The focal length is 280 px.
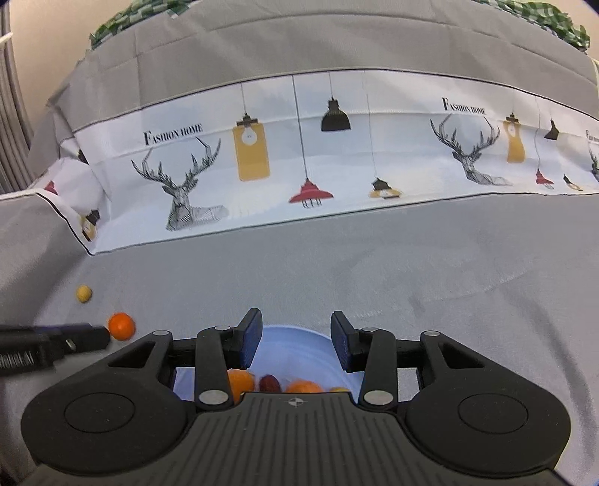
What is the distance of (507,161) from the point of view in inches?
19.51

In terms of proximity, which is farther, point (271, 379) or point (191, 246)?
point (191, 246)

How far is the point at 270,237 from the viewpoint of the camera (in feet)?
1.408

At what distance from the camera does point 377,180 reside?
0.509 m

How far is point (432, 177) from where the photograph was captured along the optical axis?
503 mm

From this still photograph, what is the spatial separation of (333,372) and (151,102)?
566mm

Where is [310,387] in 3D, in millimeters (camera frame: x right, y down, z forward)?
(11, 116, 216)

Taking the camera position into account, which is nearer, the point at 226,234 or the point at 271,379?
the point at 271,379

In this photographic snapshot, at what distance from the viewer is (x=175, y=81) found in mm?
437

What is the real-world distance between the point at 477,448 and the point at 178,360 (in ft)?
0.301

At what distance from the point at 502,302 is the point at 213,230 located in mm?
450

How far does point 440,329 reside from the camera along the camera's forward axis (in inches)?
10.66

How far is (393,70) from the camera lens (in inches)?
17.05

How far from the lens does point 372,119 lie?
1.576 feet

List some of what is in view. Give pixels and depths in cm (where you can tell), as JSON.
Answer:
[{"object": "grey worktop cloth", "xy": [411, 269], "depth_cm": 34.3}, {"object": "yellow fruit", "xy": [338, 390]}, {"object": "blue plate", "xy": [299, 346], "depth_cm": 27.1}, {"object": "dark red date", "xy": [269, 382], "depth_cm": 23.8}]

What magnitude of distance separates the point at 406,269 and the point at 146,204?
1.644 feet

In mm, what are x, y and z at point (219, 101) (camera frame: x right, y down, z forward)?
(-148, -284, 463)

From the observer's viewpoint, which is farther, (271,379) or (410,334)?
(410,334)
